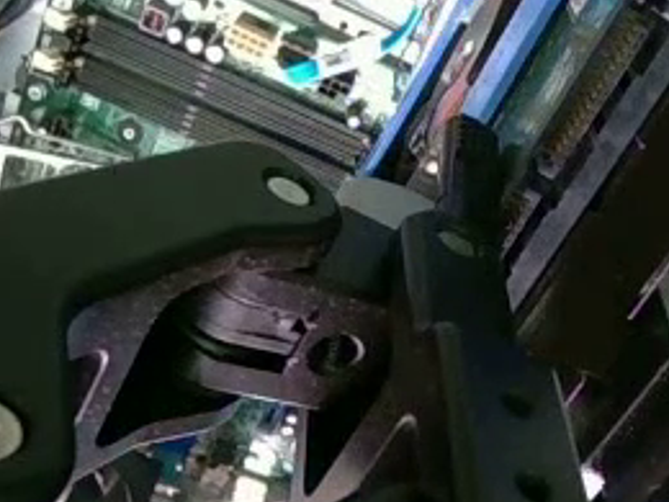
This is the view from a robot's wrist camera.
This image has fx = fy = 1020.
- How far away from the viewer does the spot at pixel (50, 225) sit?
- 9.2 centimeters.
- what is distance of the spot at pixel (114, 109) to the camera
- 47.9 centimeters.
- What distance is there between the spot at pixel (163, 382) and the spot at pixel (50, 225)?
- 2.7 centimeters.
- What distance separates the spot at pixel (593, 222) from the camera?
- 12.0 centimeters.
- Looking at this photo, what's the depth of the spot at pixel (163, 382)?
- 11.3 centimeters.
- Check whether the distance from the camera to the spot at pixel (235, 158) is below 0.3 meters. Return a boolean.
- True
